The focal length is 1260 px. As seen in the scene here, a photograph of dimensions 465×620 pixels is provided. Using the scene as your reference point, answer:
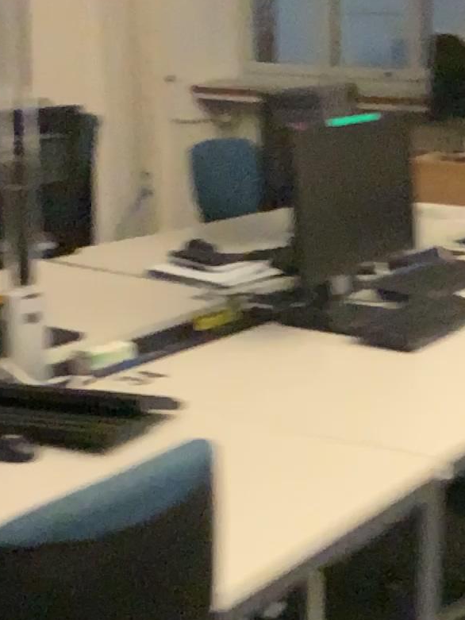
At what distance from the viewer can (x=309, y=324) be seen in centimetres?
296

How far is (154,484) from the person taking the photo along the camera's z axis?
4.41 feet

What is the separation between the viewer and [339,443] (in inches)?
86.2

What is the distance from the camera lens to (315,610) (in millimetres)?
2443

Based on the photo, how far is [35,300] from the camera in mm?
3238

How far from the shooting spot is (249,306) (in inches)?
123

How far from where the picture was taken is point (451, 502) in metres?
3.25

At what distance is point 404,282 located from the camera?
11.0ft

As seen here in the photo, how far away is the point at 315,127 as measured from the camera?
308 centimetres
